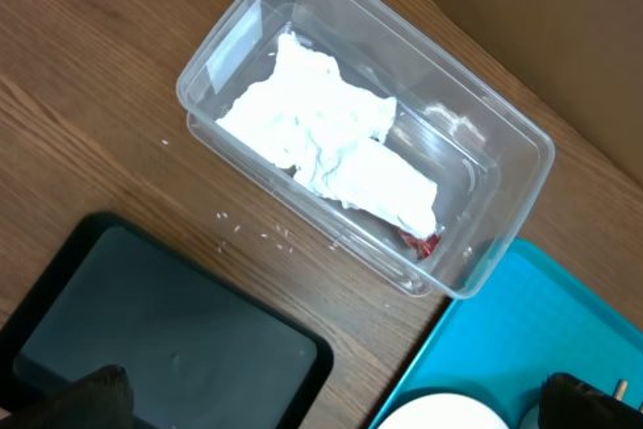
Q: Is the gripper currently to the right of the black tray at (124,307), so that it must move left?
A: Yes.
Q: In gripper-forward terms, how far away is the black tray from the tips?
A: 0.272 m.
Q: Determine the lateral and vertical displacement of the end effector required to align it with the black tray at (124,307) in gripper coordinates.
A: Left 0.210 m; down 0.171 m.
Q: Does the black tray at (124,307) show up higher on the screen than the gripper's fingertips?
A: Yes.
